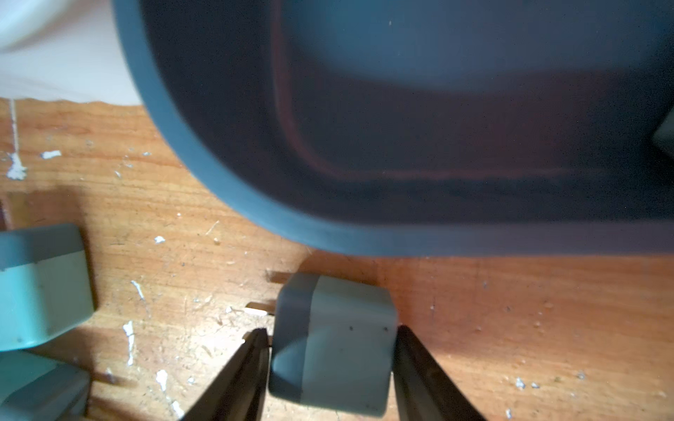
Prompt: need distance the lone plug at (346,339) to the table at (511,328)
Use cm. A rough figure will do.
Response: It comes to 8 cm.

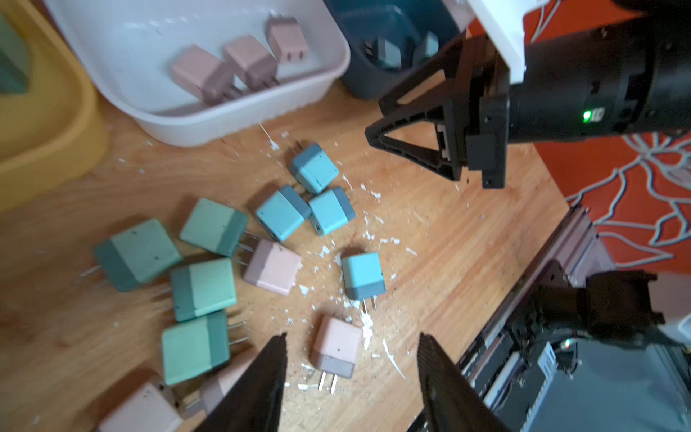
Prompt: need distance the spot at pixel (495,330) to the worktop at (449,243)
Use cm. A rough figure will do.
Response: It comes to 14 cm.

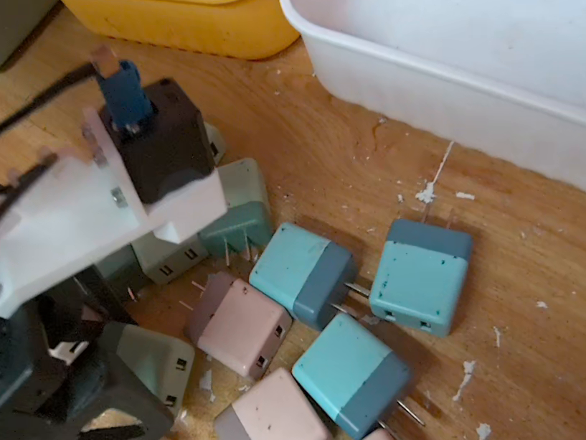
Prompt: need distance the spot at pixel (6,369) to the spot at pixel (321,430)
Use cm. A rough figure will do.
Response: It comes to 13 cm.

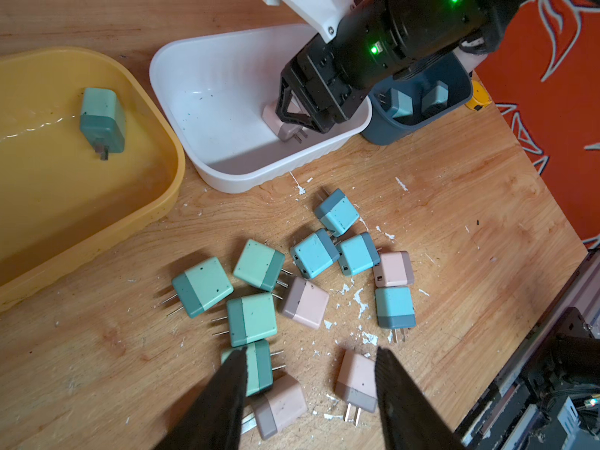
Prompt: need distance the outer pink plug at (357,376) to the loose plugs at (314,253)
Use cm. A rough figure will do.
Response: It comes to 13 cm.

